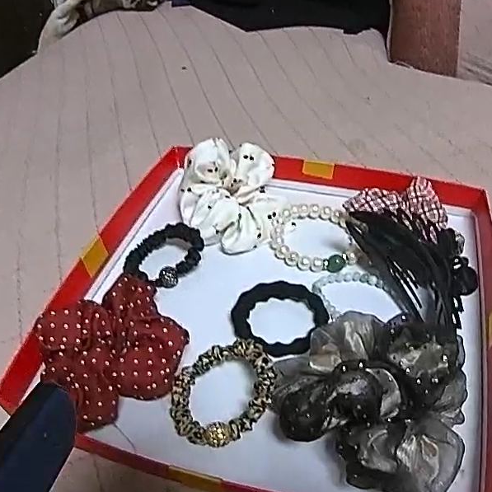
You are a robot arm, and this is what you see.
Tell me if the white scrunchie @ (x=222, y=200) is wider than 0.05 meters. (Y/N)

Y

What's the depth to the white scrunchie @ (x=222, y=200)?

34.7 centimeters.

